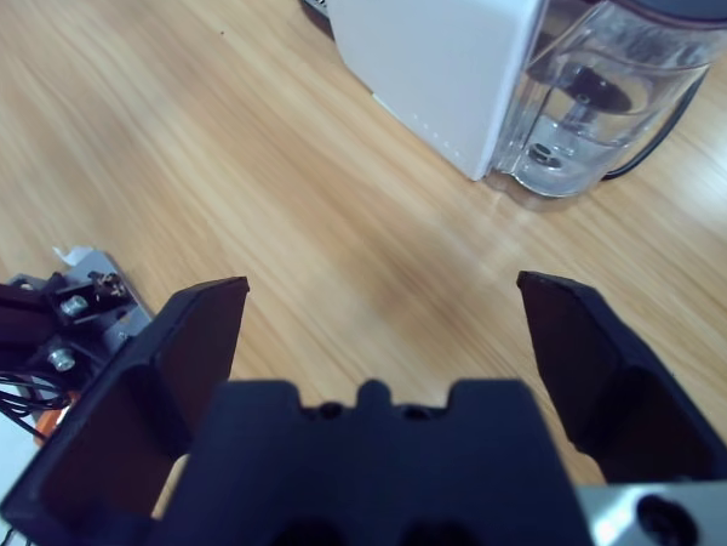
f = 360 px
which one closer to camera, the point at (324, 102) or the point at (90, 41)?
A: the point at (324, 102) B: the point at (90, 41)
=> A
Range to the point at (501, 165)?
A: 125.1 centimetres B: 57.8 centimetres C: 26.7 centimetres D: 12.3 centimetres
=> C
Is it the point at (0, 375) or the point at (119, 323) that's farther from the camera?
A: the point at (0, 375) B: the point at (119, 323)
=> B
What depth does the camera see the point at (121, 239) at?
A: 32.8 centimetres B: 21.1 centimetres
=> A
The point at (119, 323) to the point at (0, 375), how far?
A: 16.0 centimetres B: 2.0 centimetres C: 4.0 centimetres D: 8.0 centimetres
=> D
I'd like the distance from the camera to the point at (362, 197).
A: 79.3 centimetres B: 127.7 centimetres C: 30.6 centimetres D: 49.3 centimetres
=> C
